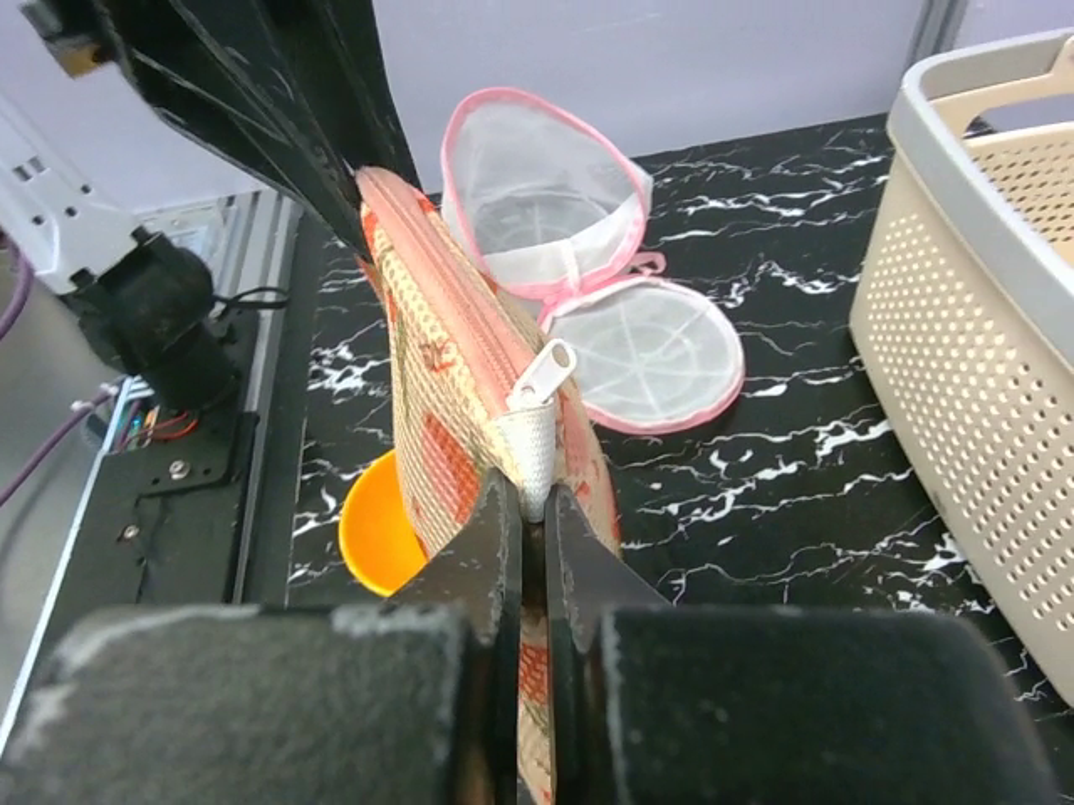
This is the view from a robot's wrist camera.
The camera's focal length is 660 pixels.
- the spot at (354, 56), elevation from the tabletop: 32.7 centimetres
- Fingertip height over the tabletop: 26.7 centimetres
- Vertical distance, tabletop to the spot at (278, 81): 32.8 centimetres
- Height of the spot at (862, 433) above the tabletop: 0.0 centimetres
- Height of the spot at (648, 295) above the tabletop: 1.8 centimetres
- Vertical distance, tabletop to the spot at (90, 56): 33.0 centimetres
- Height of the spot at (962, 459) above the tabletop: 6.5 centimetres
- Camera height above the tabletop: 39.4 centimetres
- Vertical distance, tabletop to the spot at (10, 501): 0.0 centimetres
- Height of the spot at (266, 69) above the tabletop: 33.1 centimetres
